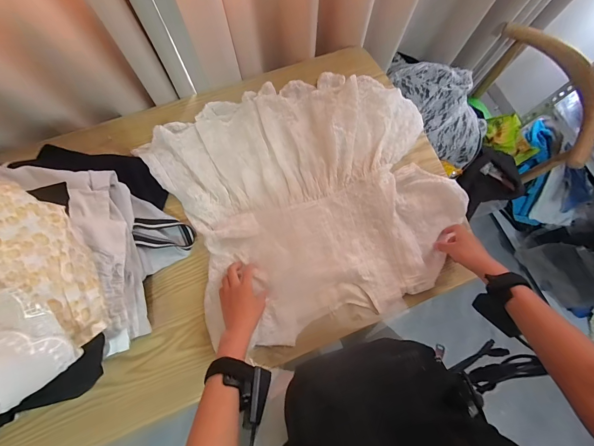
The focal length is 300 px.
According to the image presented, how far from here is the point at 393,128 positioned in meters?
0.648

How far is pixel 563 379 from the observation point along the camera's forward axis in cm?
32.4

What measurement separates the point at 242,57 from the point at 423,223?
512mm

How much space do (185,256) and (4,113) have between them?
1.429ft

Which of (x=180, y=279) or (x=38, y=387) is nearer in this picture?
(x=38, y=387)

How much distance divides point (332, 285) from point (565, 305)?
1163 mm

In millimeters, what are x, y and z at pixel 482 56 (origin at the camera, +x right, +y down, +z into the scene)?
(603, -543, 944)

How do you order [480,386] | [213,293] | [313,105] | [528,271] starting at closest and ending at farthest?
[480,386] → [213,293] → [313,105] → [528,271]

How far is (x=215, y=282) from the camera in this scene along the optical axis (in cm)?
55.1

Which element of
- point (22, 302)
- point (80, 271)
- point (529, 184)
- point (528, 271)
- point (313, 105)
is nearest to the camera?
point (22, 302)

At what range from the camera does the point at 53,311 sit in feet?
1.046

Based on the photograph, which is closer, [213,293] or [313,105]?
[213,293]

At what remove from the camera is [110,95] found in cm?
62.0

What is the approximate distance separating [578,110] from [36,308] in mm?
1216

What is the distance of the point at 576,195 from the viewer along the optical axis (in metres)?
1.132

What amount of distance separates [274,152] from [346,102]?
0.617 feet

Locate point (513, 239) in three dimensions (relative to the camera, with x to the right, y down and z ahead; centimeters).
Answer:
(92.3, 6.8, 125.7)

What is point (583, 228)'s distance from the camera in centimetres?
115.7

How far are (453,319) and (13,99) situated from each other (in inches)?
55.80

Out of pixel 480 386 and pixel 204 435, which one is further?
pixel 480 386

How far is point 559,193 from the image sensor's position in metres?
1.102

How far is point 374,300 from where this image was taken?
0.555 meters

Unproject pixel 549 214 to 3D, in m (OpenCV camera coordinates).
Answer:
(0.971, -0.033, 1.131)
